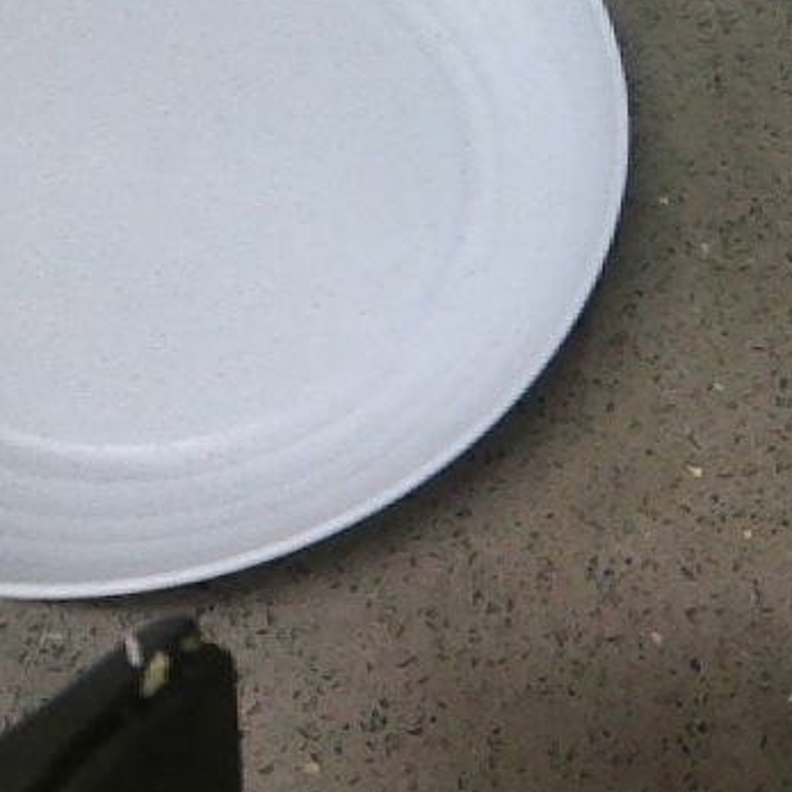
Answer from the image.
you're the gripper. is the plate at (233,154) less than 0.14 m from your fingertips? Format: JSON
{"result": false}
